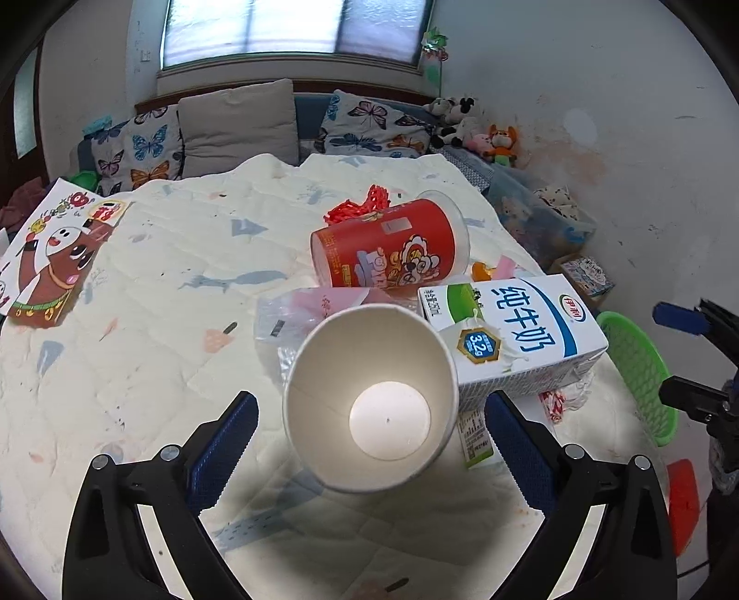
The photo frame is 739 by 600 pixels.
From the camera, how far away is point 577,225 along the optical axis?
29.89 inches

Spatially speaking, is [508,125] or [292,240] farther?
[508,125]

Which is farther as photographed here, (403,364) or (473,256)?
(473,256)

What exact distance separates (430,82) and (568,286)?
205.9 cm

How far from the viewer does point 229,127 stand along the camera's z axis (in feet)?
3.348

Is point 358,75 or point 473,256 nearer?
point 473,256

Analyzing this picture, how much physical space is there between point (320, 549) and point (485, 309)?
164 millimetres

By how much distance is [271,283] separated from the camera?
246 mm

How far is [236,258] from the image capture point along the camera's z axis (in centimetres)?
26.2

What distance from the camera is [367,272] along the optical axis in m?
0.205

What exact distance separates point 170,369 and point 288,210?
0.791ft

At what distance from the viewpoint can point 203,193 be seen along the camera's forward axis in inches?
13.54

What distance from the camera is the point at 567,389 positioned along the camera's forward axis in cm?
15.2

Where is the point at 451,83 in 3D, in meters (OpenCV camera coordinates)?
(0.557, -1.555, 1.385)

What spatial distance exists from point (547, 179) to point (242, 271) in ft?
4.378

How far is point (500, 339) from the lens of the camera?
13.0 cm

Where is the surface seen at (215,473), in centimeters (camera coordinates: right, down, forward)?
(-4.7, 4.9, 6.9)

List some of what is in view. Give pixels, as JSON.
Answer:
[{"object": "paper cup", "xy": [371, 402]}]
